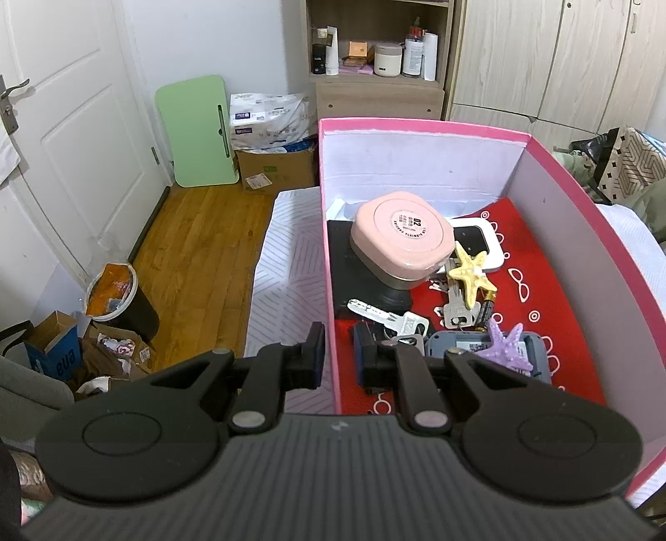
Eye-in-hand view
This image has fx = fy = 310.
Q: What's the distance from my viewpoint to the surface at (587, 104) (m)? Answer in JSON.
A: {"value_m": 0.874}
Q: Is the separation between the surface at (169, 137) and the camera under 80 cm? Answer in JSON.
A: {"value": false}
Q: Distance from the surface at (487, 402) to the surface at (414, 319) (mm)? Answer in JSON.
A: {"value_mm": 158}
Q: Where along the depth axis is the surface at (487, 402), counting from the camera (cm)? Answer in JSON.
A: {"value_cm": 6.2}
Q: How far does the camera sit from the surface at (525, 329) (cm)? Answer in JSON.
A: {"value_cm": 21.3}
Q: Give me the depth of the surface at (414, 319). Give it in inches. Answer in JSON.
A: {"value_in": 8.6}
